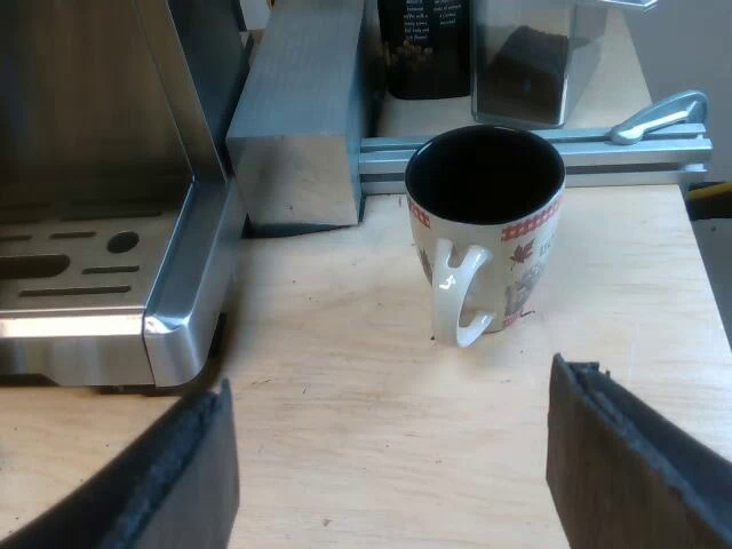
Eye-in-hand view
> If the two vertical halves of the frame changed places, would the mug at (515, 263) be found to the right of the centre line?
No
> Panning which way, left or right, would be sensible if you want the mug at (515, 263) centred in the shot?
Right
